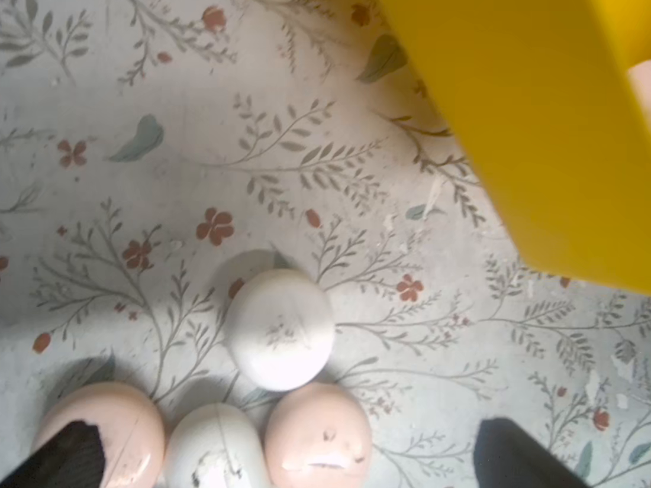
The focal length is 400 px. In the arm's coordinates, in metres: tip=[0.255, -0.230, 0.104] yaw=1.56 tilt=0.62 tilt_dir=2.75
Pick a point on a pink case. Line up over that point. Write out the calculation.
Pink case: at (321, 444)
Going straight down, the gripper lands at: (238, 362)
Gap right in the picture ~ 0.035 m
Gap up in the picture ~ -0.034 m
Picture right, in the arm's axes = (cos(yaw), sin(yaw)) = (cos(1.56), sin(1.56)) = (0.011, 1.000)
Picture up, in the arm's axes = (-sin(yaw), cos(yaw)) = (-1.000, 0.011)
Move = gap right * picture right + gap up * picture up = 0.035 * (0.011, 1.000) + (-0.034) * (-1.000, 0.011) = (0.034, 0.035) m
Goal = tip + move = (0.255, -0.230) + (0.034, 0.035) = (0.289, -0.195) m
Distance to move = sqrt(0.034**2 + 0.035**2) = 0.049 m
Lined up already (within 0.02 m)? 0.049 >= 0.02, so no
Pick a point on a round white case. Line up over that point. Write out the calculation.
Round white case: at (278, 329)
Going straight down, the gripper lands at: (238, 362)
Gap right in the picture ~ 0.016 m
Gap up in the picture ~ 0.012 m
Picture right, in the arm's axes = (cos(yaw), sin(yaw)) = (cos(1.56), sin(1.56)) = (0.011, 1.000)
Picture up, in the arm's axes = (-sin(yaw), cos(yaw)) = (-1.000, 0.011)
Move = gap right * picture right + gap up * picture up = 0.016 * (0.011, 1.000) + 0.012 * (-1.000, 0.011) = (-0.012, 0.016) m
Goal = tip + move = (0.255, -0.230) + (-0.012, 0.016) = (0.243, -0.214) m
Distance to move = sqrt((-0.012)**2 + 0.016**2) = 0.02000 m
Lined up already (within 0.02 m)? 0.02000 >= 0.02, so no
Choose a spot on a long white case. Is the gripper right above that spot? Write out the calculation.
Long white case: at (221, 480)
Going straight down, the gripper lands at: (238, 362)
Gap right in the picture ~ -0.008 m
Gap up in the picture ~ -0.041 m
Picture right, in the arm's axes = (cos(yaw), sin(yaw)) = (cos(1.56), sin(1.56)) = (0.011, 1.000)
Picture up, in the arm's axes = (-sin(yaw), cos(yaw)) = (-1.000, 0.011)
Move = gap right * picture right + gap up * picture up = -0.008 * (0.011, 1.000) + (-0.041) * (-1.000, 0.011) = (0.041, -0.008) m
Goal = tip + move = (0.255, -0.230) + (0.041, -0.008) = (0.296, -0.238) m
Distance to move = sqrt(0.041**2 + (-0.008)**2) = 0.042 m
Lined up (within 0.02 m)? 0.042 >= 0.02, so no
